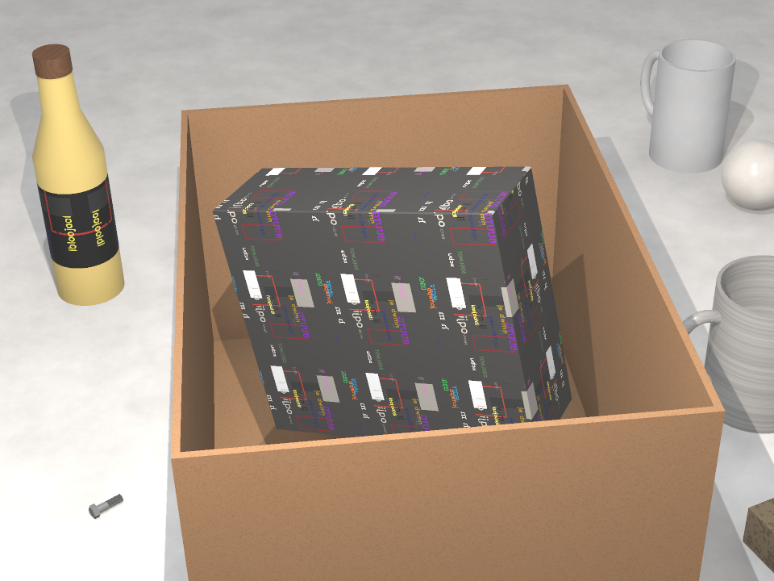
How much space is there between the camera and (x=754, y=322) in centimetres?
102.0

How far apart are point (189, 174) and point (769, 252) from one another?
567 millimetres

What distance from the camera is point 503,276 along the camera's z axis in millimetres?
783

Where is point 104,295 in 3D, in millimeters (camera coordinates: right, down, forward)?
(-251, 5, 1232)

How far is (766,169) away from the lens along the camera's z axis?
4.259 ft

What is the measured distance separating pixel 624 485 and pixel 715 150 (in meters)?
0.693

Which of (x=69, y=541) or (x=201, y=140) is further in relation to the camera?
(x=201, y=140)

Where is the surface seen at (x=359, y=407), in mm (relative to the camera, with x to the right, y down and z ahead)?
(-17, 74, 883)

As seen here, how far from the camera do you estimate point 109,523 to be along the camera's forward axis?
100.7 centimetres

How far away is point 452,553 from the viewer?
796 mm

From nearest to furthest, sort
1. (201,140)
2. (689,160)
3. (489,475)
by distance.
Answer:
1. (489,475)
2. (201,140)
3. (689,160)

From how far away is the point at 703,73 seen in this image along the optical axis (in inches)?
52.70

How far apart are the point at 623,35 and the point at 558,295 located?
0.617 metres

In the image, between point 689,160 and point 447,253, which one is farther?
point 689,160

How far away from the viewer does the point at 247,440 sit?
107.4 cm

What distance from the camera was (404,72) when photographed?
1604 mm

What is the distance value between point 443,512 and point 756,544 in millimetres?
296
